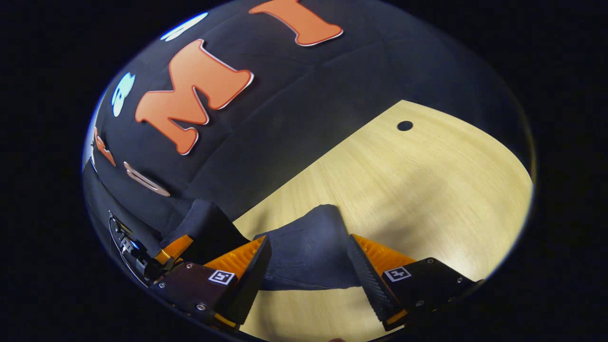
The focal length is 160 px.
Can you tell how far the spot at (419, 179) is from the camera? About 25.4 cm.
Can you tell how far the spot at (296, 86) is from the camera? About 34.3 cm.
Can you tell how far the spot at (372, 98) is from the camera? About 40.1 cm.
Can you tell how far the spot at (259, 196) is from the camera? About 63.8 cm.
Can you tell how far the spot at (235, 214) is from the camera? About 70.3 cm.
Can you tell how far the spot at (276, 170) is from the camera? About 54.8 cm.
